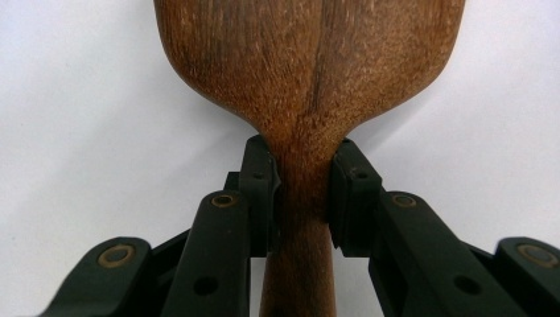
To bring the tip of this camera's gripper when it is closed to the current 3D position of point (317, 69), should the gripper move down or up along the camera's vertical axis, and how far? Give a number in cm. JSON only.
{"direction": "up", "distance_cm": 2.2}

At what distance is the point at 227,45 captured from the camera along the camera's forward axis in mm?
65

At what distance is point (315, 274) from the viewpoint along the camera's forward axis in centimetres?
8.5

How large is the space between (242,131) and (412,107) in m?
0.066

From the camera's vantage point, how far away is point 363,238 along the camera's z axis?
0.076 metres

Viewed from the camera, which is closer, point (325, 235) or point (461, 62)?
point (325, 235)

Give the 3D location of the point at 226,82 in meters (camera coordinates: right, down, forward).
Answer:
(-0.013, -0.018, 0.068)

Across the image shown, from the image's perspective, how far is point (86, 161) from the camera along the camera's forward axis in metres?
0.113

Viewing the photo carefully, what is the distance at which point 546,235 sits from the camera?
0.116 meters

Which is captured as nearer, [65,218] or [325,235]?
[325,235]

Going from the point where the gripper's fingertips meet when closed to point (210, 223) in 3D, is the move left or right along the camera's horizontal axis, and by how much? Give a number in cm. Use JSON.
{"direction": "left", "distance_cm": 2.5}

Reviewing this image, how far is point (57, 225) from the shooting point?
0.117 meters

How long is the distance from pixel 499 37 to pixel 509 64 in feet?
0.034

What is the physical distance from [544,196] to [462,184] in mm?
33

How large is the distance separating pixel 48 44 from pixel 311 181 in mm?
112

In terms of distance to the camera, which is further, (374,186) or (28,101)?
(28,101)

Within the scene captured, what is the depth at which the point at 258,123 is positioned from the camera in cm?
7.2

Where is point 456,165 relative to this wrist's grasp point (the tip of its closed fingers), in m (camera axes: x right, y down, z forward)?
(0.059, 0.001, 0.001)

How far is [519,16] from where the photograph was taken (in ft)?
0.343

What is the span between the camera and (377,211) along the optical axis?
7.2cm

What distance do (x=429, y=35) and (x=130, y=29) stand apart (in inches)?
3.98

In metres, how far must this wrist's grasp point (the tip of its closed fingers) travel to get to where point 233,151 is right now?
0.029

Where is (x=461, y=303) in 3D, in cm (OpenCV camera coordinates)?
(2.8, 2.3, 4.4)

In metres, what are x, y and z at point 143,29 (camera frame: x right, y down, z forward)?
(-0.051, -0.048, 0.106)

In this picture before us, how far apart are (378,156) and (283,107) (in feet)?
0.191
